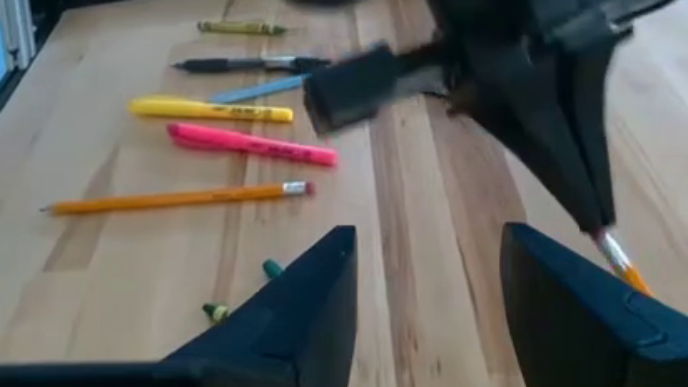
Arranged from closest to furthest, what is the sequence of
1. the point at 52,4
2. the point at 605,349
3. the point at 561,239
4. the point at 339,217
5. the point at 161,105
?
the point at 605,349 < the point at 561,239 < the point at 339,217 < the point at 161,105 < the point at 52,4

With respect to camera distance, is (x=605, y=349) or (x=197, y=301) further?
(x=197, y=301)

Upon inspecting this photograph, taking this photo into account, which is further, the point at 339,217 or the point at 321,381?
the point at 339,217

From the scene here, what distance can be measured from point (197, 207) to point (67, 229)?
0.09m

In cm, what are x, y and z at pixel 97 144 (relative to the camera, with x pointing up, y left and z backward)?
(3.9, 19.0, -43.0)

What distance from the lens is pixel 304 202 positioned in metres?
0.35

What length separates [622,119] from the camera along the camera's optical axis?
1.172ft

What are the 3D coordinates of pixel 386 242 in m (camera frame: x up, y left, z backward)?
(-0.029, -0.026, -0.324)

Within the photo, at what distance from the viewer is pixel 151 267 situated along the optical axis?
0.34m

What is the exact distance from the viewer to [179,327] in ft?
1.02

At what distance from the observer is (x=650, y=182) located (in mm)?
320

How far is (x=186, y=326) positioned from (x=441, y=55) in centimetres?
20.8

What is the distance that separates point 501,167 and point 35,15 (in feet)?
1.65

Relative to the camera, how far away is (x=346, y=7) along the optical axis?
0.51m

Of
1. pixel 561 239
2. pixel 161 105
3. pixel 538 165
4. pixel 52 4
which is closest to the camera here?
pixel 538 165

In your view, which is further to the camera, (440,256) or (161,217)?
(161,217)

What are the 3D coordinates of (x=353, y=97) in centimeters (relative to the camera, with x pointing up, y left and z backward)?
(3.3, -0.3, -18.3)

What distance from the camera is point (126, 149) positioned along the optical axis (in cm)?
42.0

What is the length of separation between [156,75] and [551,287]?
0.46 metres

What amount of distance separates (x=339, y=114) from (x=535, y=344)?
0.11m

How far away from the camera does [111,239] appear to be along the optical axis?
363 mm

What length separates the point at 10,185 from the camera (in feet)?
1.36

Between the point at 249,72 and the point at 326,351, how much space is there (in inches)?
16.33
